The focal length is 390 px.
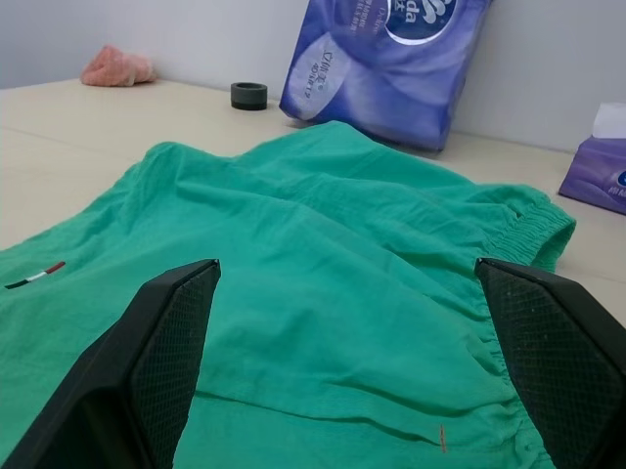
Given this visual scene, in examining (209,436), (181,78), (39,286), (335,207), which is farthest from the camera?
(181,78)

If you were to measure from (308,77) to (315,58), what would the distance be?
1.14 inches

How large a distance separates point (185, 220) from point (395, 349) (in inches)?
7.52

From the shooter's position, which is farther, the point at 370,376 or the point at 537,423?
the point at 370,376

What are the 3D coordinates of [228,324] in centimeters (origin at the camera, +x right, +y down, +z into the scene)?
(-4.2, 4.8, 20.4)

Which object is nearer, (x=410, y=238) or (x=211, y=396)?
(x=211, y=396)

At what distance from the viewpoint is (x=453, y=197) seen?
359mm

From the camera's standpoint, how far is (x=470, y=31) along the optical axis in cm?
48.5

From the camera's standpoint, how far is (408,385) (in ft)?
0.607

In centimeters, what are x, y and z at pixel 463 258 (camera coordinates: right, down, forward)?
(11.2, 1.8, 27.9)

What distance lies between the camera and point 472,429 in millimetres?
171

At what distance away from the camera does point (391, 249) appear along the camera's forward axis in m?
0.295

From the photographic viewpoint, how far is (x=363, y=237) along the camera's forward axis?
293 millimetres

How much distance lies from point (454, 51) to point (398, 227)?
31.8 cm

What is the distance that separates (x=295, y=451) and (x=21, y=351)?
0.141m

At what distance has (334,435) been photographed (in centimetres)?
16.7

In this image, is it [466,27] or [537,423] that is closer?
[537,423]

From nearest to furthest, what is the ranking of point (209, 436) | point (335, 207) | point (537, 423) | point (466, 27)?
point (537, 423) < point (209, 436) < point (335, 207) < point (466, 27)

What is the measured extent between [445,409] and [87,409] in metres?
0.166

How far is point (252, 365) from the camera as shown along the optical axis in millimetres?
190

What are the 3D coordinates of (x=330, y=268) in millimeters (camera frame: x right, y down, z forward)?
(14, 23, 254)

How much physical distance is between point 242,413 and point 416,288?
0.142 metres

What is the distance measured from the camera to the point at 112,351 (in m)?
0.062
